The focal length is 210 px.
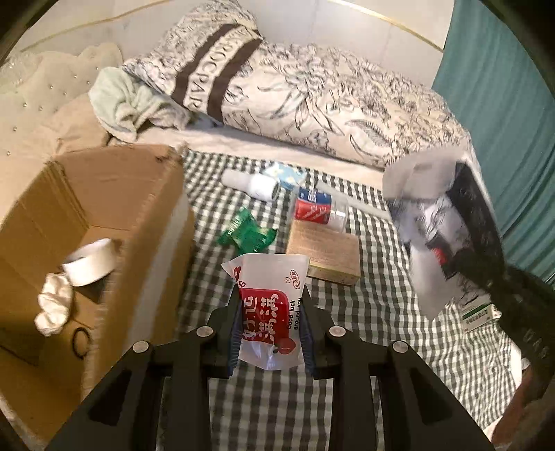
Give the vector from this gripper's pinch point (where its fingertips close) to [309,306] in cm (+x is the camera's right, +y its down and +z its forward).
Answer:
(1.9, -0.2, -3.4)

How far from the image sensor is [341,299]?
10.34 inches

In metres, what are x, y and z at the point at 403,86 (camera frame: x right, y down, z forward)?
(0.481, -0.546, 0.509)

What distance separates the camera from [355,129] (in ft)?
1.318

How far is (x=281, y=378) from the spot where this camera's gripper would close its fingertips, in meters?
0.136

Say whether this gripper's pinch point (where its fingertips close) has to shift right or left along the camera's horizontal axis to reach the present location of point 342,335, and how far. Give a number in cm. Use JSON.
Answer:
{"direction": "right", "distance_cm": 2.8}

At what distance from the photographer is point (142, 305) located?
124 millimetres

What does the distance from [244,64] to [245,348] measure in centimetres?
50.1

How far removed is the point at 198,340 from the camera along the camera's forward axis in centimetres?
7.0

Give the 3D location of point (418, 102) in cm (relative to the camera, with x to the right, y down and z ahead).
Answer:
(52.8, -48.2, 50.5)

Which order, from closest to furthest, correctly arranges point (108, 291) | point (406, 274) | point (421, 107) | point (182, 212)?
point (108, 291) → point (182, 212) → point (406, 274) → point (421, 107)

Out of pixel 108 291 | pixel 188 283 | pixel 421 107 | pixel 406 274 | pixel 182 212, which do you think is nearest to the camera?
pixel 108 291

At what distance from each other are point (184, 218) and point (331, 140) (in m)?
0.363

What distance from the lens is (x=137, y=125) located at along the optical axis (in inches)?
18.15

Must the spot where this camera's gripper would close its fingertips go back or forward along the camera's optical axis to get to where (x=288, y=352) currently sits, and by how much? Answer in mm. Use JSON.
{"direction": "back", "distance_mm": 27}

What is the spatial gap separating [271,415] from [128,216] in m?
0.308

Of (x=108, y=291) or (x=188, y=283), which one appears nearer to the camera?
(x=108, y=291)

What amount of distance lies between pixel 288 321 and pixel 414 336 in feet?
0.865

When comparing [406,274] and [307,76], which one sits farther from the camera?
[307,76]

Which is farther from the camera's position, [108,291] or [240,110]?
[240,110]

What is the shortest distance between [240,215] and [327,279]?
151 millimetres

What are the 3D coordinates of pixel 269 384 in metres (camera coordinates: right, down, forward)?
(0.000, 0.157, 0.189)

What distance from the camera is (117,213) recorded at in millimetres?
249

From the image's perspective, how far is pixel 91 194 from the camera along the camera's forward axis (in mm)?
220

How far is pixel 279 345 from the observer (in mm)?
103

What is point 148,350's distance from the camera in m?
0.061

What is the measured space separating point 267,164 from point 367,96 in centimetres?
31.7
